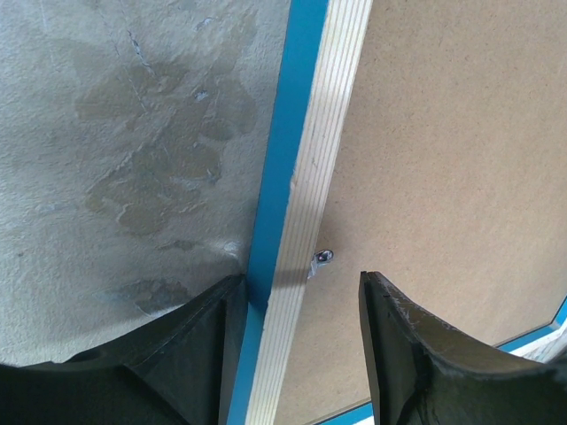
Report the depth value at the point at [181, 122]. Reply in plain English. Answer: It's roughly 11.5 cm from the lens.
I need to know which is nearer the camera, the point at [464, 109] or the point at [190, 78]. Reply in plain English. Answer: The point at [190, 78], it seems.
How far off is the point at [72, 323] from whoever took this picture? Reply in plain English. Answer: The camera is 13.0 cm from the point at [72, 323].
